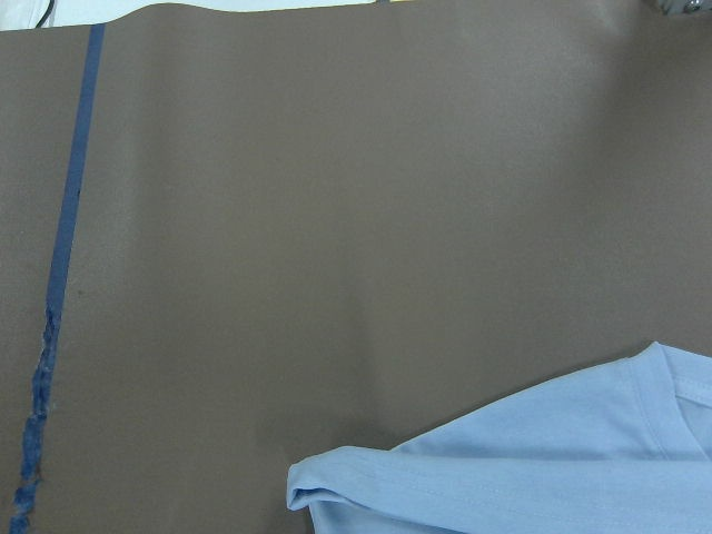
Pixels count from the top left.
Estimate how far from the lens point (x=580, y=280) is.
27.2 centimetres

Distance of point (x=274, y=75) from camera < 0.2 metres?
Nope

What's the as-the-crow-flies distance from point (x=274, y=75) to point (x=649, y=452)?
29.3 centimetres

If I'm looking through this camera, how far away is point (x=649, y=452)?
23.8 centimetres

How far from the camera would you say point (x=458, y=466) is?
24.0 centimetres

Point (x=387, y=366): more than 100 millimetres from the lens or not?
Yep

